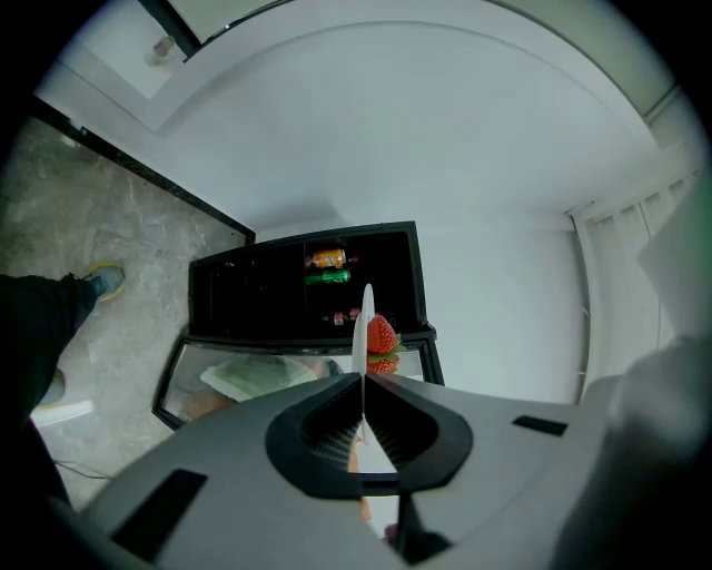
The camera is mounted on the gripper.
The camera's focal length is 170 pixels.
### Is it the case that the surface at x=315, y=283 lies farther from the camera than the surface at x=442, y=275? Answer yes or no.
No

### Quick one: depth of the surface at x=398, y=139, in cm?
About 48.5 cm.

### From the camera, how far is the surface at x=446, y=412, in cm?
It's about 5.2 cm away.

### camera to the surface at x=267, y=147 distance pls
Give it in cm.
45.2 cm from the camera.

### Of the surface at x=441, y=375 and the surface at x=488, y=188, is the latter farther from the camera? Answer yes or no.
Yes

